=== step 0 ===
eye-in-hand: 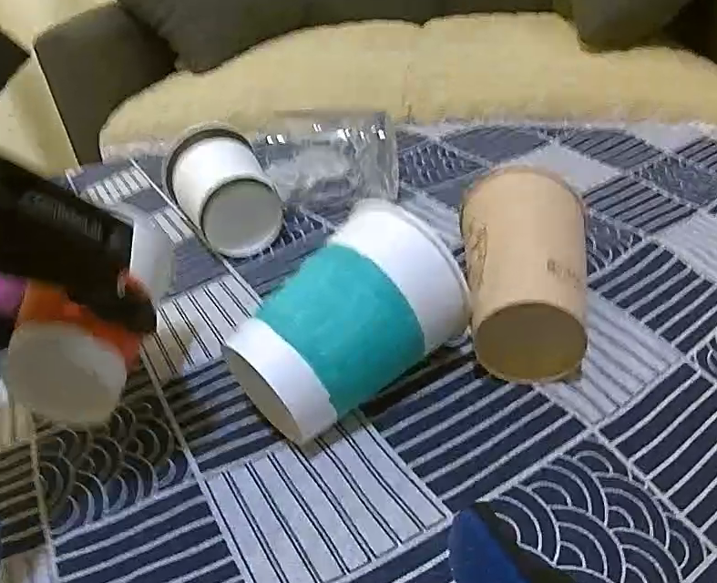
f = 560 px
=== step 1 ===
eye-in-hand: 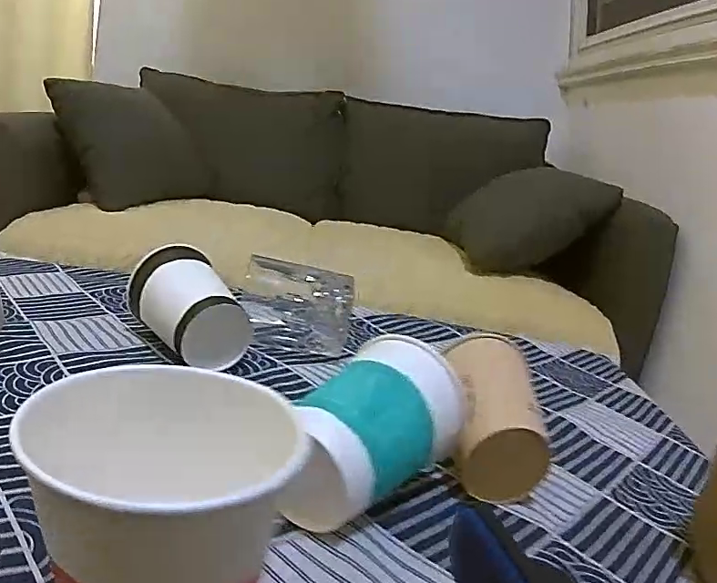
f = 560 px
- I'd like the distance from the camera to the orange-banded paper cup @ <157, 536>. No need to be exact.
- approx. 10 cm
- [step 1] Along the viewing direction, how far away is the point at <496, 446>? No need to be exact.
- approx. 27 cm
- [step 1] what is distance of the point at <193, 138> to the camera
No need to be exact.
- approx. 127 cm
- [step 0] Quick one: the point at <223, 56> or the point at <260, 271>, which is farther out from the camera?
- the point at <223, 56>
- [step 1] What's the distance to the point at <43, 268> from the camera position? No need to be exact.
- approx. 55 cm
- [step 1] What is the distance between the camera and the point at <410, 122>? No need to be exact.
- approx. 136 cm
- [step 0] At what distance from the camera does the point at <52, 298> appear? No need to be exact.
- approx. 21 cm
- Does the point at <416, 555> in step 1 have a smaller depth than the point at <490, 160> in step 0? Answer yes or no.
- yes
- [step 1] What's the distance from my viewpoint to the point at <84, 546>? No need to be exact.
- approx. 10 cm
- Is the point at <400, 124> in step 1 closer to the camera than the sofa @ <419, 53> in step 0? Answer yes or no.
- no
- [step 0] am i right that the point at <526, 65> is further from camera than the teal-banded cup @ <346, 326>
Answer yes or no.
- yes
